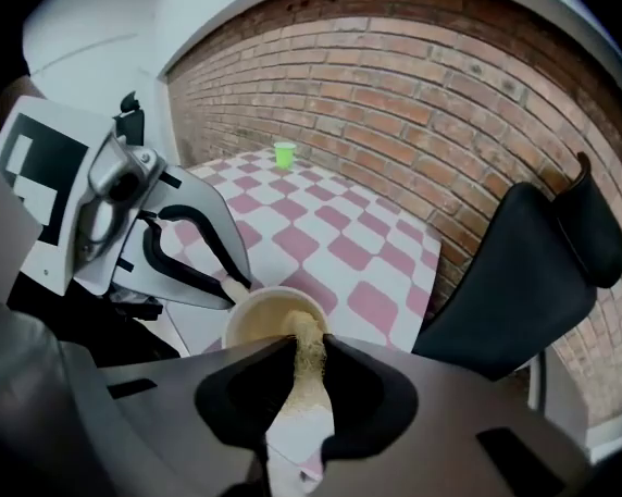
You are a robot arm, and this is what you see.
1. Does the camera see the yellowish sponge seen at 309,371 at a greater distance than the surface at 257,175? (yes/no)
no
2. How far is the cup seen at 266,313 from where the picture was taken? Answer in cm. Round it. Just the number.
13
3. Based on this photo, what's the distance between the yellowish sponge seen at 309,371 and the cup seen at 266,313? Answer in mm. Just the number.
58
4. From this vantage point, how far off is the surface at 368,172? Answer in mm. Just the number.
513
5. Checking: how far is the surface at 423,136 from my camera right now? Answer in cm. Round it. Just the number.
35
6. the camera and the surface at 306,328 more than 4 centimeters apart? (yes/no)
yes
